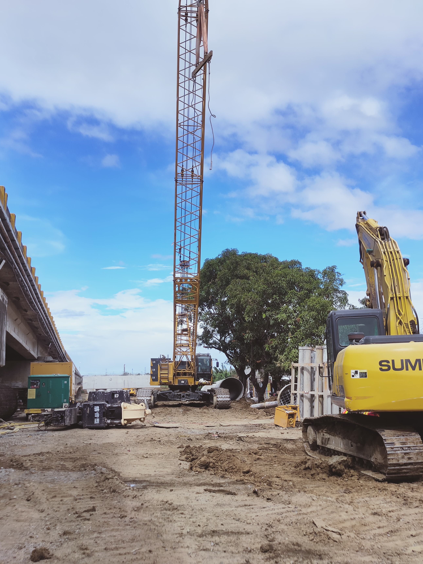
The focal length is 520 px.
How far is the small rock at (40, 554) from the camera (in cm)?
439.1
